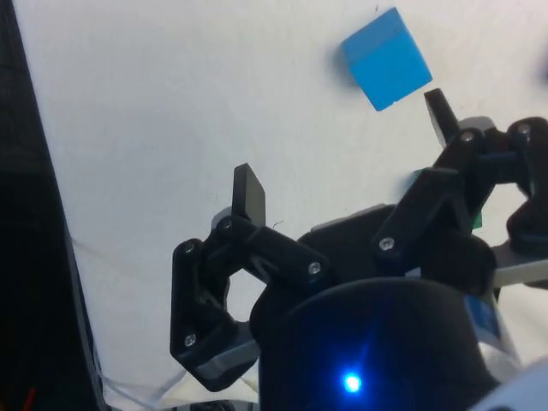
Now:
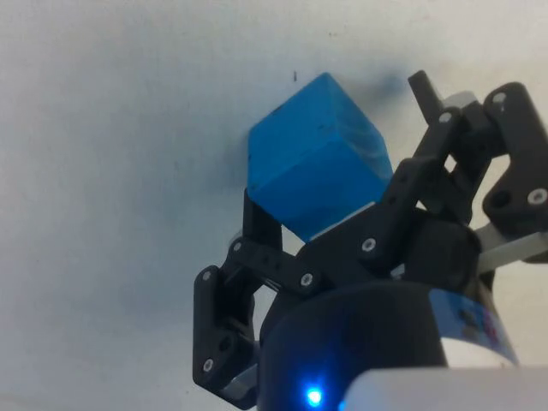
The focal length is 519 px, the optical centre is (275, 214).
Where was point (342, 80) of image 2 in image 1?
[403, 13]
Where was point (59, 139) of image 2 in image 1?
[229, 38]
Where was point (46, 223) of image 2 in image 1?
[201, 100]
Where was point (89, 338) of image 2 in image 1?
[198, 204]
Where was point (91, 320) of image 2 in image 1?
[204, 187]
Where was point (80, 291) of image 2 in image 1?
[204, 160]
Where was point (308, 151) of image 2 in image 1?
[389, 40]
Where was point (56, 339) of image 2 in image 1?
[175, 202]
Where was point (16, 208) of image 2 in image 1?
[186, 87]
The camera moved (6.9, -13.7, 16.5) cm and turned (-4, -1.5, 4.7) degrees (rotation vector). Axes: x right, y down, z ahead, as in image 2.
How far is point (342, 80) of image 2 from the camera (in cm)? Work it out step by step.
Match in image 1: (403, 13)
Lens distortion: small
Corrected for the turn = (403, 13) rotated by (4, 1.5, -4.7) degrees = (403, -42)
Parallax in y = -42 - 80 = -122 px
Pixels from centre = -42 - 214 = -256 px
Depth = (focal length * move down - pixels from centre * move ahead) / parallax = (519 * (-13.7) - (-256) * 16.5) / (-122) = (-7110.3 - (-4224)) / (-122) = -2886.3 / (-122) = 23.7 cm
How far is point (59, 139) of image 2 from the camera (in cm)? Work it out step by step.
Match in image 1: (229, 38)
Lens distortion: small
Corrected for the turn = (229, 38) rotated by (4, 1.5, -4.7) degrees = (226, 1)
Parallax in x = 226 - 59 = 167 px
Pixels from centre = 226 - 275 = -49 px
Depth = (focal length * move right - pixels from centre * move ahead) / parallax = (519 * 6.9 - (-49) * 16.5) / 167 = (3581.1 - (-808.5)) / 167 = 4389.6 / 167 = 26.3 cm
